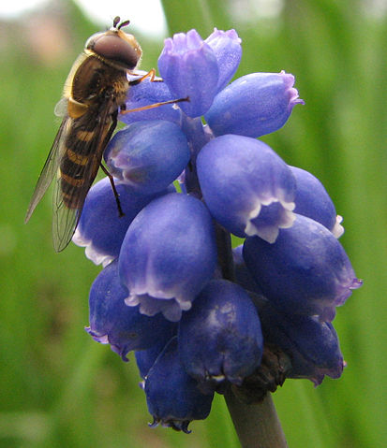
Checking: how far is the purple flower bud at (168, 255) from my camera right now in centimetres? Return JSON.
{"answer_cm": 4.0}
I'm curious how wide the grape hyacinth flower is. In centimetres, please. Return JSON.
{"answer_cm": 1.1}
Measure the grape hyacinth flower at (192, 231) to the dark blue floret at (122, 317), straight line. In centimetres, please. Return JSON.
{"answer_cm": 0.5}
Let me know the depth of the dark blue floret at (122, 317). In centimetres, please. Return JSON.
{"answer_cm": 4.3}
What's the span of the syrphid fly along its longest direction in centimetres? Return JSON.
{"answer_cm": 1.2}
